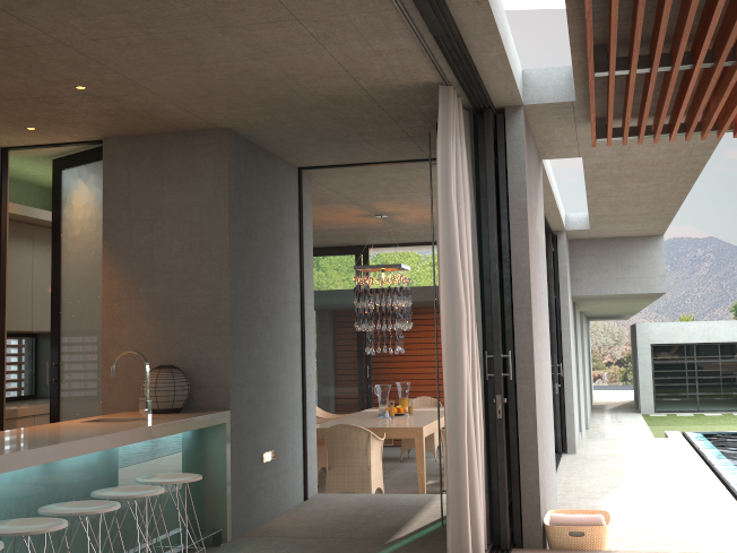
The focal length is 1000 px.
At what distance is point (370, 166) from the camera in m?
9.09

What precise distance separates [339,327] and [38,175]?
7852mm

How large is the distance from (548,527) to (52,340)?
4216 mm

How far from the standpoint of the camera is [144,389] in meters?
7.00

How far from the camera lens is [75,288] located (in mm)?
8008

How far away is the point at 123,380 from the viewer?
7.37 meters

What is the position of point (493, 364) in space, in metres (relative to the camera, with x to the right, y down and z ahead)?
(0.84, 0.59, 6.73)

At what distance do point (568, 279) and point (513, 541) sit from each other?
8.64m

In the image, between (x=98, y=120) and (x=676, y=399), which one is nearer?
(x=98, y=120)

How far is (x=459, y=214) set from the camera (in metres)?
6.33

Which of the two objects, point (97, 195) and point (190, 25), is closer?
point (190, 25)

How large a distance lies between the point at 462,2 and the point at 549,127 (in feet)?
9.87

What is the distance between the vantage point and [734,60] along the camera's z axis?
208 inches

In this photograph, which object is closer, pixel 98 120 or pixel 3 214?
pixel 98 120

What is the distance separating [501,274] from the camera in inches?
279

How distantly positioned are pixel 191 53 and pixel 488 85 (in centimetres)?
192

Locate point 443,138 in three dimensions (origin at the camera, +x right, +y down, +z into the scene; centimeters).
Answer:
(47, -86, 616)

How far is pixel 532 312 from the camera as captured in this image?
6.82 meters

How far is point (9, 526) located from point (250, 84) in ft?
9.75

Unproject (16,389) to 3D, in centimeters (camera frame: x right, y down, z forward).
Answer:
(-333, 106, 953)

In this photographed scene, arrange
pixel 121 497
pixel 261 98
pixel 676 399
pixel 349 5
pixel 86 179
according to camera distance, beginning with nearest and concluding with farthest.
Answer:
pixel 349 5
pixel 121 497
pixel 261 98
pixel 86 179
pixel 676 399

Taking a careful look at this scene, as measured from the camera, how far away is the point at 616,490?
11065 mm

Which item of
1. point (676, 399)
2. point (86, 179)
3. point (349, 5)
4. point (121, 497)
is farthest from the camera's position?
point (676, 399)
